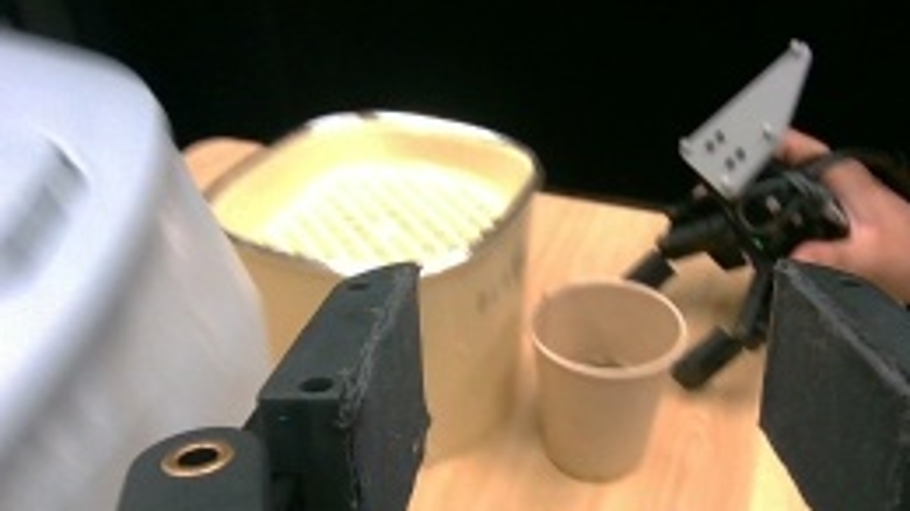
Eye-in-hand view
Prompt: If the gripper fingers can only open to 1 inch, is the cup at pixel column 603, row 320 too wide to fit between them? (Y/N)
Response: Y.

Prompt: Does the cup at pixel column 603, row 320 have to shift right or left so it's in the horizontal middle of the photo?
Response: left

